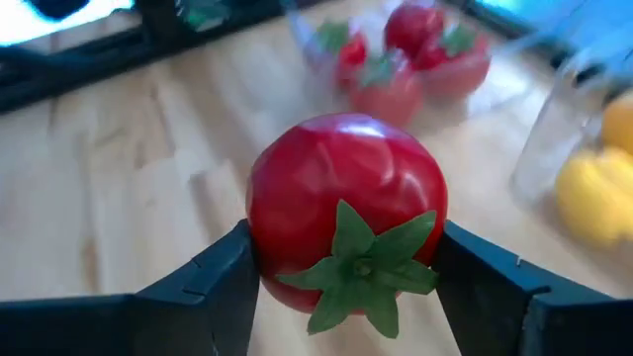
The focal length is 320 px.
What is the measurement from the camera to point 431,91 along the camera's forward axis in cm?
30.6

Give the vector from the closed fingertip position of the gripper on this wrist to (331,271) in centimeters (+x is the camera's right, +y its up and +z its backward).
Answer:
(-0.8, -0.7, 1.9)

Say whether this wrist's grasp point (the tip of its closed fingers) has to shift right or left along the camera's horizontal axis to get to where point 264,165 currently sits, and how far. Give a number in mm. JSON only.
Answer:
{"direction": "left", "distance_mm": 28}

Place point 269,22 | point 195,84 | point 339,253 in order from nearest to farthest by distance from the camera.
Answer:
1. point 339,253
2. point 195,84
3. point 269,22

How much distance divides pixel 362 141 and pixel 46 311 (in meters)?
0.08

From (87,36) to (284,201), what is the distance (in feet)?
1.83

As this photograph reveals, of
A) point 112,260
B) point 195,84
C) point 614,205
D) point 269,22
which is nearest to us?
point 614,205

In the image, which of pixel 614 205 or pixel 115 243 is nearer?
pixel 614 205

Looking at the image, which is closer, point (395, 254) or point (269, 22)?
point (395, 254)

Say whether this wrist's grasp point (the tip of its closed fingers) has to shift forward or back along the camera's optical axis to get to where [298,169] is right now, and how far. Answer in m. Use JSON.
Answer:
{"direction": "back", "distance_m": 0.018}

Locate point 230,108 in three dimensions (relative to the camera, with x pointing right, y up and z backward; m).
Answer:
(-0.105, 0.082, -0.370)

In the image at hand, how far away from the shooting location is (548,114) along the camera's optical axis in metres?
0.32

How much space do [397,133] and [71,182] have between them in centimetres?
36.3

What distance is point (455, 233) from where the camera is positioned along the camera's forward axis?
9.3 centimetres

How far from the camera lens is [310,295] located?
0.315 feet

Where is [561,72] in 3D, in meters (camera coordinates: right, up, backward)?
(0.264, 0.118, -0.351)

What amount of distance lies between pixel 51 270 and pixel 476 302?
1.101 ft

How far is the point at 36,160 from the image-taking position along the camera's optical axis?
1.152 feet

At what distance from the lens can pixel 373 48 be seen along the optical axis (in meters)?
0.41

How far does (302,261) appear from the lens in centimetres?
9.2

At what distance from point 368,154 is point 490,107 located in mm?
299

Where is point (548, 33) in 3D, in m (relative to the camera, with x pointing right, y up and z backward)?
(0.268, 0.173, -0.377)

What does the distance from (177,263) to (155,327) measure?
0.806 ft

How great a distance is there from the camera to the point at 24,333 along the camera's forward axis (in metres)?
0.04

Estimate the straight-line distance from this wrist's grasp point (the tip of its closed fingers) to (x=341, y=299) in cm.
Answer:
2.4

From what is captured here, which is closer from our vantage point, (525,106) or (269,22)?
(525,106)

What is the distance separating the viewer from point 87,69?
41.5 centimetres
